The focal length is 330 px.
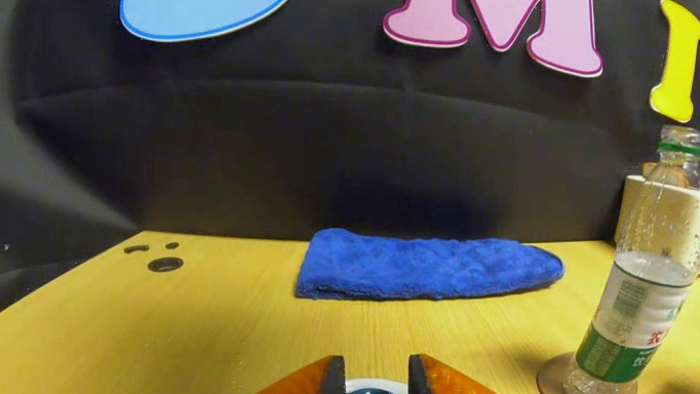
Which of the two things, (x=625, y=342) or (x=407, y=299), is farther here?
(x=407, y=299)

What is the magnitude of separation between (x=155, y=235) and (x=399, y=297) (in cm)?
45.5

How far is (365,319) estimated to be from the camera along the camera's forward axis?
0.311m

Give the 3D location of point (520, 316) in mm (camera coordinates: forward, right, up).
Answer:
(292, 181, -145)

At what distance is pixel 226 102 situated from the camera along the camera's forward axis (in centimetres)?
39.9

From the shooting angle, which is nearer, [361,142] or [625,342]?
[625,342]

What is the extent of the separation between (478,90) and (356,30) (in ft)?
0.595

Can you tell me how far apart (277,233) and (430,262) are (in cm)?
24.0

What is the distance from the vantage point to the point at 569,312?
0.285 metres

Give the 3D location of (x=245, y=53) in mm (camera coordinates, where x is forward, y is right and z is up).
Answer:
(371, -137, 211)

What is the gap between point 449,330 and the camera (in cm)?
28.1

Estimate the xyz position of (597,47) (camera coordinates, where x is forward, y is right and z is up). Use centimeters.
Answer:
(33.7, 37.0, 26.5)

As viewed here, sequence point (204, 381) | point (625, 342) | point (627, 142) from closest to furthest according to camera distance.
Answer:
point (625, 342), point (204, 381), point (627, 142)

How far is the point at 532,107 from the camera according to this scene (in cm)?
38.7

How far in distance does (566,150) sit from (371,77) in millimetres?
313

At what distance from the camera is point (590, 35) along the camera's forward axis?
329mm

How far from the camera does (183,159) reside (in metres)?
0.438

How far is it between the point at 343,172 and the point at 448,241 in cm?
19.7

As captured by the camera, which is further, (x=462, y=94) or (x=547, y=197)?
(x=547, y=197)

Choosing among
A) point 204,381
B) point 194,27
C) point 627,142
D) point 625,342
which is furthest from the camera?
point 627,142

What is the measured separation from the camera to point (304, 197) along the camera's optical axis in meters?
0.465

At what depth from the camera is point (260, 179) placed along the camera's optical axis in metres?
0.454

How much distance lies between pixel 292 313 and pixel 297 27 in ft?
1.269
